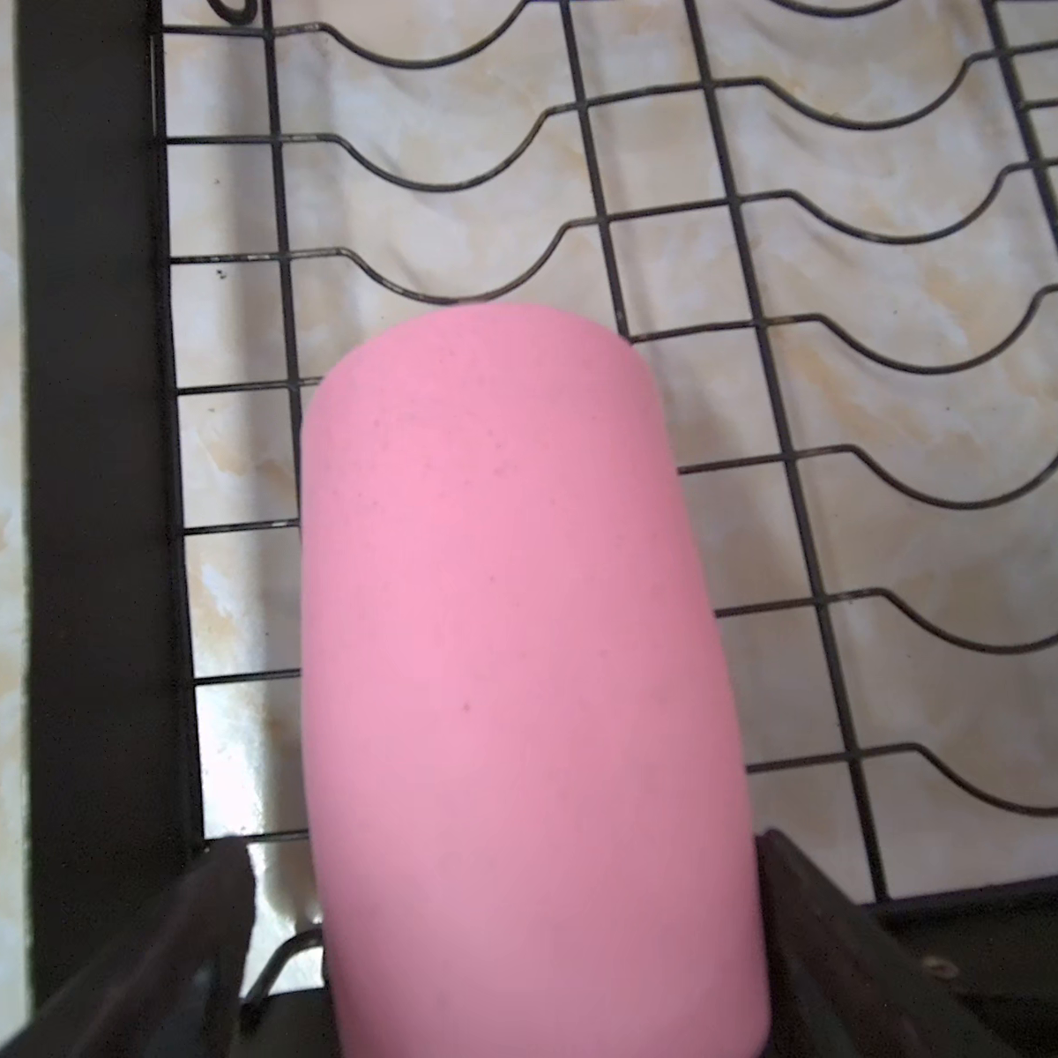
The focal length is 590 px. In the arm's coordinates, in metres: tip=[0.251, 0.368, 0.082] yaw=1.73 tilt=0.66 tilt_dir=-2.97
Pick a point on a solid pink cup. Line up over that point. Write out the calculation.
Solid pink cup: at (525, 777)
Spot straight below the gripper: (486, 870)
Error right in the picture ≈ 0.006 m
Error up in the picture ≈ 0.016 m
Picture right, in the arm's axes = (cos(yaw), sin(yaw)) = (cos(1.73), sin(1.73)) = (-0.159, 0.987)
Picture up, in the arm's axes = (-sin(yaw), cos(yaw)) = (-0.987, -0.159)
Move = error right · picture right + error up · picture up = 0.006 · (-0.159, 0.987) + 0.016 · (-0.987, -0.159) = (-0.017, 0.003) m
Target = tip + move = (0.251, 0.368) + (-0.017, 0.003) = (0.234, 0.371) m
Length of the move = √((-0.017)² + 0.003²) = 0.017 m
Lined up already (within 0.02 m)? 0.017 < 0.02, so yes
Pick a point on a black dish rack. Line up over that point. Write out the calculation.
Black dish rack: at (113, 740)
Spot straight below the gripper: (486, 870)
Error right in the picture ≈ -0.078 m
Error up in the picture ≈ 0.015 m
Picture right, in the arm's axes = (cos(yaw), sin(yaw)) = (cos(1.73), sin(1.73)) = (-0.159, 0.987)
Picture up, in the arm's axes = (-sin(yaw), cos(yaw)) = (-0.987, -0.159)
Move = error right · picture right + error up · picture up = -0.078 · (-0.159, 0.987) + 0.015 · (-0.987, -0.159) = (-0.002, -0.079) m
Target = tip + move = (0.251, 0.368) + (-0.002, -0.079) = (0.249, 0.289) m
Length of the move = √((-0.002)² + (-0.079)²) = 0.079 m
Lined up already (within 0.02 m)? 0.079 ≥ 0.02, so no
